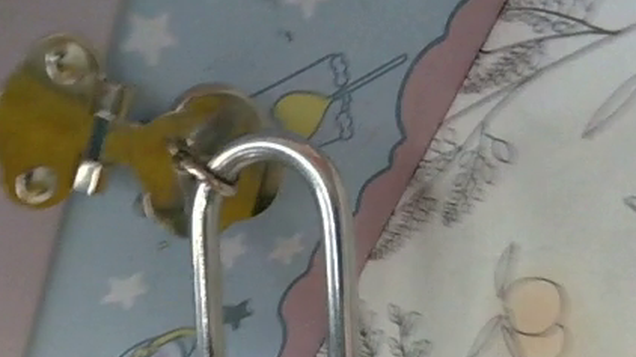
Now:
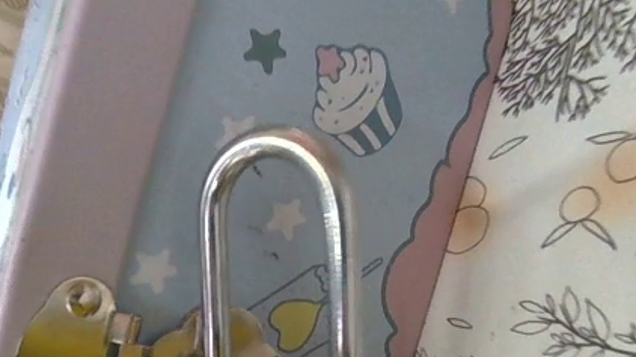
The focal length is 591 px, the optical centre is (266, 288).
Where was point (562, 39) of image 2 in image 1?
out of view
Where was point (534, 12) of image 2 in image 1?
out of view
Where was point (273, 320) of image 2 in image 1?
moved
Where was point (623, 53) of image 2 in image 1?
out of view
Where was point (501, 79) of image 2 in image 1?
out of view
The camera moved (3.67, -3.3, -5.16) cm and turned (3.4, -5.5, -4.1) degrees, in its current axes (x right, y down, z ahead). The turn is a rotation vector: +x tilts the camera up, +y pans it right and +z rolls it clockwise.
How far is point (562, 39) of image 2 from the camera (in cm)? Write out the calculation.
Same point in image 1: out of view, so can't triangulate
Estimated depth ≈ 10.0 cm
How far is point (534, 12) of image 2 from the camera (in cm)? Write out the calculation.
Same point in image 1: out of view, so can't triangulate
Estimated depth ≈ 10.6 cm
